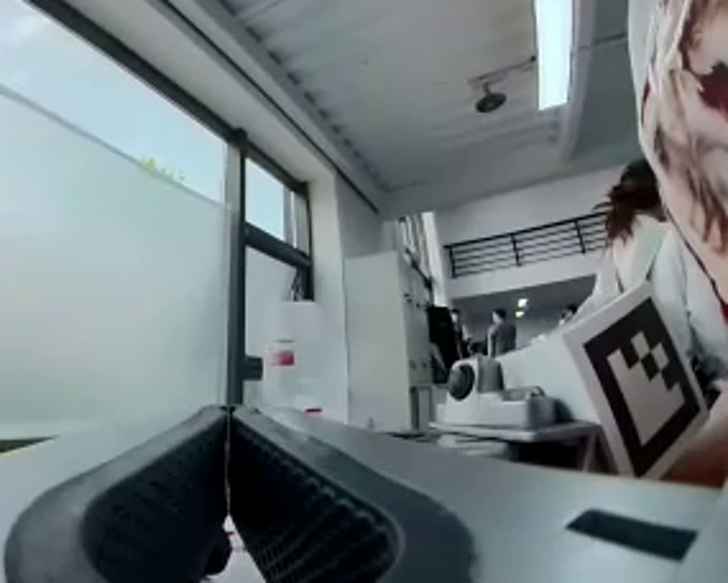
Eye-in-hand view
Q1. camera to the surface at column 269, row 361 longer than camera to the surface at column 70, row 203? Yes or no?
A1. yes

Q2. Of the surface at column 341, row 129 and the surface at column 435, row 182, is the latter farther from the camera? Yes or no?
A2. yes

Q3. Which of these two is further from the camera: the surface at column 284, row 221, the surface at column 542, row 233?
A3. the surface at column 542, row 233

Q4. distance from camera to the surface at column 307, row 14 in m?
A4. 1.99 m

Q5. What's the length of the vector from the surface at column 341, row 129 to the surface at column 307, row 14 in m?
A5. 1.36 m

